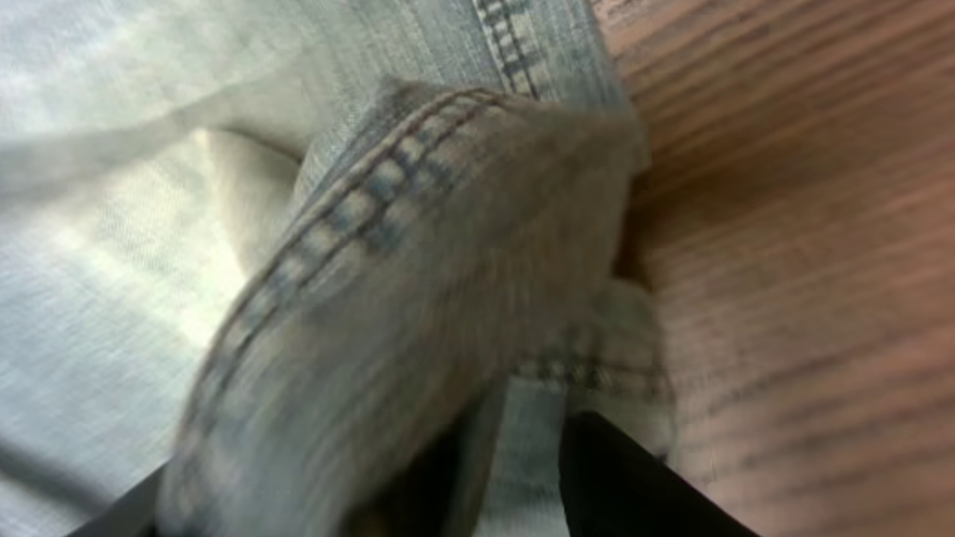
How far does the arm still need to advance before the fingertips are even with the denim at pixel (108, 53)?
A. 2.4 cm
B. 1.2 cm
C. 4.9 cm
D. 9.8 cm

D

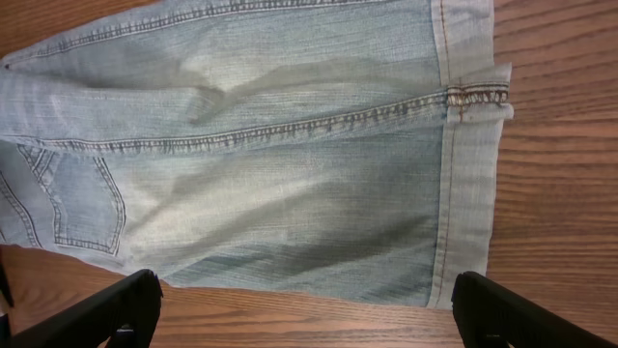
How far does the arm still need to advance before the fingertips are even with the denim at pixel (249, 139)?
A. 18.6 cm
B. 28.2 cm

A

